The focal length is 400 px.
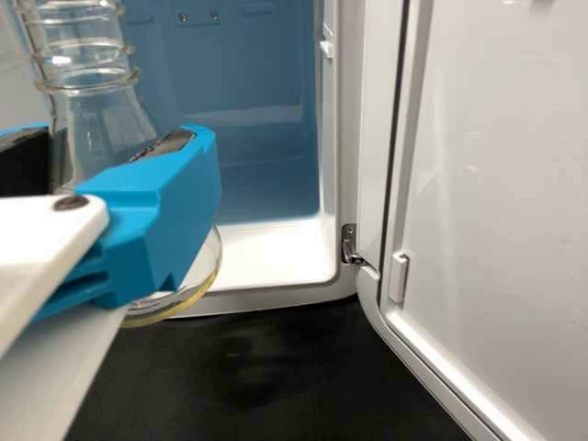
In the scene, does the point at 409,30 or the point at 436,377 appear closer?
the point at 409,30

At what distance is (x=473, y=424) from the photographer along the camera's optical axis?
0.708 feet

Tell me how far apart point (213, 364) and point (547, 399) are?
0.197 meters

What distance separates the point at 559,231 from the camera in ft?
0.476

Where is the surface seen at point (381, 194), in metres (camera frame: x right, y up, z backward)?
(0.052, 0.015, -0.229)

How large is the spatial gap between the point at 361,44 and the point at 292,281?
16.9cm

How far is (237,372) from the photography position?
27.3 cm

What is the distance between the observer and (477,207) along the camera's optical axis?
176mm

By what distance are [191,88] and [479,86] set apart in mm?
326

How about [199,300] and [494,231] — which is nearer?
[494,231]

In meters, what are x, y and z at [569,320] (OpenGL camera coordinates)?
(0.104, -0.037, -0.152)

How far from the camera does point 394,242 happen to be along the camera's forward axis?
9.06 inches

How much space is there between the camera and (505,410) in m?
0.197

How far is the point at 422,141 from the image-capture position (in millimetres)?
195

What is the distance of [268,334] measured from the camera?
0.295 meters

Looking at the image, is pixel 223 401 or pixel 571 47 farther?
pixel 223 401

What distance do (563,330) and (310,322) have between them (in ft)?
0.571

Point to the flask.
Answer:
[87,102]
